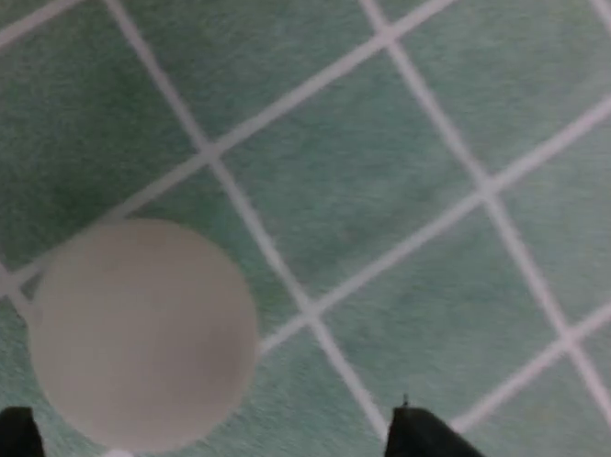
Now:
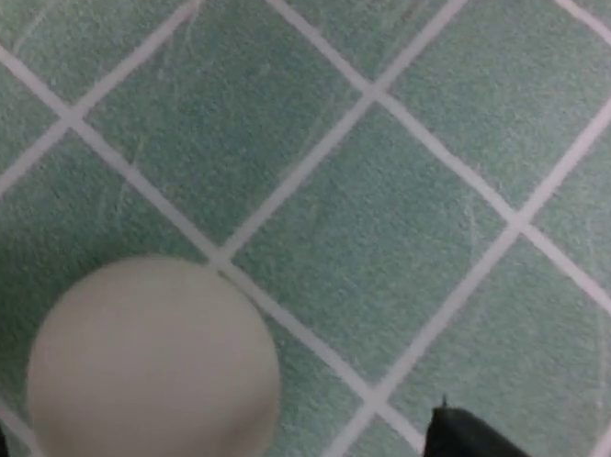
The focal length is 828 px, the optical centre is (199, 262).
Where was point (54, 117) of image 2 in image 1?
out of view
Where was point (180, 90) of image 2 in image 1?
out of view
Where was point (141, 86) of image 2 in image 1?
out of view
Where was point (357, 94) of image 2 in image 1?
out of view
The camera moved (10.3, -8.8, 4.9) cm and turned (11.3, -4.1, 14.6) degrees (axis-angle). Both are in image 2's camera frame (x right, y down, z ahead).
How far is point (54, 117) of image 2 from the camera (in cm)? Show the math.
Match in image 1: out of view, so can't triangulate
Depth by eye ≈ 16.1 cm
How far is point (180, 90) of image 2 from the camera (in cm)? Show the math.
Match in image 1: out of view, so can't triangulate
Depth by eye ≈ 16.7 cm
